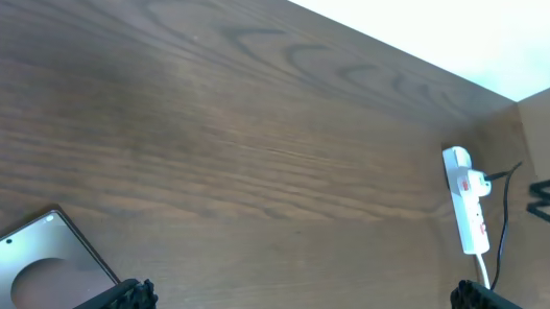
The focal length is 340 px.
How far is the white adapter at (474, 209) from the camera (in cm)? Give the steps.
Real size ≈ 20.2 cm
Edge pixels: (461, 147), (484, 252)
Size in pixels = √((484 − 461)² + (252 − 147)²) = 107 px
Depth = focal length × real size ÷ size in pixels = 340 × 20.2 ÷ 107 = 64.2 cm
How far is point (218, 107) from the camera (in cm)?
41.3
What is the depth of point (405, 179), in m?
0.586
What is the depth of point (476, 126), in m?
0.793
